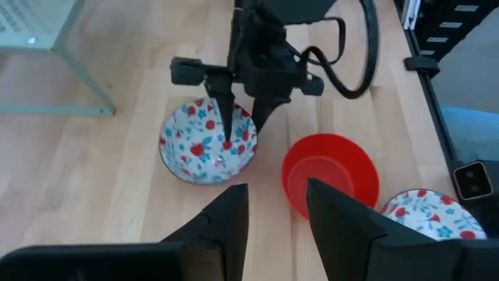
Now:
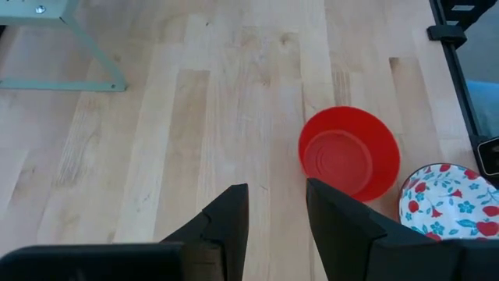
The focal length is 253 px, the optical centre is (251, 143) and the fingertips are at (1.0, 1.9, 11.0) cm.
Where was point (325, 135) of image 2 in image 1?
[308, 160]
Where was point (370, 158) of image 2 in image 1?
[352, 182]
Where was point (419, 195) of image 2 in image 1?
[399, 219]
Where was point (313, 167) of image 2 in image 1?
[296, 191]
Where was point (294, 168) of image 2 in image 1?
[277, 193]
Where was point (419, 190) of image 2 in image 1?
[399, 215]
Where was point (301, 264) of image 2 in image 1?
out of view
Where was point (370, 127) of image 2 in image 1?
[351, 153]
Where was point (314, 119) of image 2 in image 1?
[297, 144]
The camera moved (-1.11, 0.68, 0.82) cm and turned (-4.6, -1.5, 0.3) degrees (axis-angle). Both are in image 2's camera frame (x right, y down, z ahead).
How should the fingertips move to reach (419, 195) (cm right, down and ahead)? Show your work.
Match in image 1: (399, 219)
Lens distortion: small
Without the rotation = (399, 219) rotated by (4.6, 1.5, -0.3) degrees = (405, 198)
Disparity in x = 405 − 419 = -14 px
Pixels from centre = 405 − 251 = 154 px
Depth = (focal length × move right − pixels from centre × move ahead) ÷ disparity = (253 × (-1.11) − 154 × 0.82) ÷ (-14) = (-280.83 − 126.28) ÷ (-14) = -407.11 ÷ (-14) = 29.1 cm
Right of the camera ≈ 19.5 cm
Down from the camera ≈ 6.1 cm
Offset = (right, down, depth) − fingertips = (19.5, 6.1, 29.1) − (1.0, 1.9, 11.0) = (18.5, 4.2, 18.1) cm
Between the fingers? no
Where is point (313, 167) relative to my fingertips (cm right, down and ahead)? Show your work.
Match in image 1: (296, 191)
Lens distortion: small, but the point shifts too little to triangulate reliably
Estimated depth ≈ 32.9 cm
Right of the camera = (x − centre x) × depth ÷ focal length = (313 − 251) × 32.9 ÷ 253 = 8.1 cm
Down from the camera = (y − centre y) × depth ÷ focal length = (167 − 143) × 32.9 ÷ 253 = 3.1 cm
Offset = (right, down, depth) − fingertips = (8.1, 3.1, 32.9) − (1.0, 1.9, 11.0) = (7.1, 1.2, 21.9) cm
Between the fingers? no
